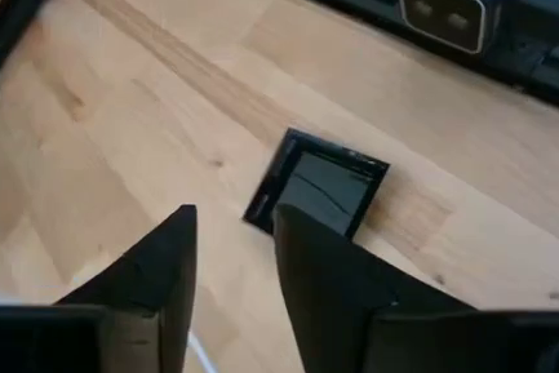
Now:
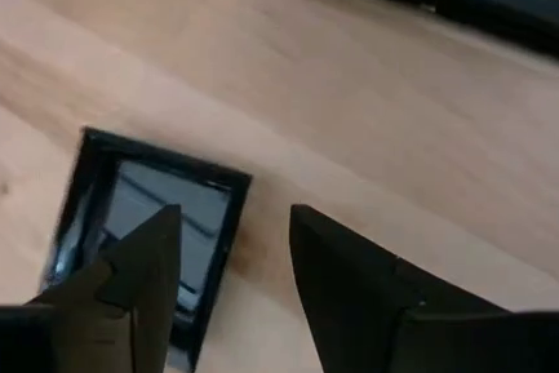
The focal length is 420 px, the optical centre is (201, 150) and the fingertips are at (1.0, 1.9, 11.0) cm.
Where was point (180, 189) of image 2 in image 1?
[339, 172]
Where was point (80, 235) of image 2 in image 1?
[270, 195]
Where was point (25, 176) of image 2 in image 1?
[235, 158]
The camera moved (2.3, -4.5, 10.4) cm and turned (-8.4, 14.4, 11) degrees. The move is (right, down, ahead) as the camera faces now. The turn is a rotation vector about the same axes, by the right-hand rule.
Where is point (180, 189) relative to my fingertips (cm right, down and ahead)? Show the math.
Match in image 1: (339, 172)
Lens distortion: small
Without the rotation = (339, 172) rotated by (8.4, -14.4, -11) degrees = (226, 95)
Disparity in y = 95 - 189 = -94 px
Pixels from centre = 95 - 150 = -55 px
Depth = (focal length · move down - pixels from centre · move ahead) / disparity = (420 · (-4.5) - (-55) · 10.4) / (-94) = (-1890 - (-572)) / (-94) = -1318 / (-94) = 14.0 cm
Right of the camera = (x - centre x) · depth / focal length = (180 - 201) · 14.0 / 420 = -0.7 cm
Down from the camera = (y - centre y) · depth / focal length = (189 - 150) · 14.0 / 420 = 1.3 cm
From the fingertips = (right, down, depth) - fingertips = (-0.7, 1.3, 14.0) - (1.0, 1.9, 11.0) = (-1.7, -0.6, 3.0) cm
Between the fingers? no
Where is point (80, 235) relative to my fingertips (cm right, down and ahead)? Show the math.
Match in image 1: (270, 195)
Lens distortion: small
Without the rotation = (270, 195) rotated by (8.4, -14.4, -11) degrees = (165, 129)
Disparity in y = 129 - 235 = -106 px
Pixels from centre = 129 - 150 = -21 px
Depth = (focal length · move down - pixels from centre · move ahead) / disparity = (420 · (-4.5) - (-21) · 10.4) / (-106) = (-1890 - (-218.4)) / (-106) = -1671.6 / (-106) = 15.8 cm
Right of the camera = (x - centre x) · depth / focal length = (80 - 201) · 15.8 / 420 = -4.6 cm
Down from the camera = (y - centre y) · depth / focal length = (235 - 150) · 15.8 / 420 = 3.2 cm
From the fingertips = (right, down, depth) - fingertips = (-4.6, 3.2, 15.8) - (1.0, 1.9, 11.0) = (-5.6, 1.3, 4.8) cm
Between the fingers? no
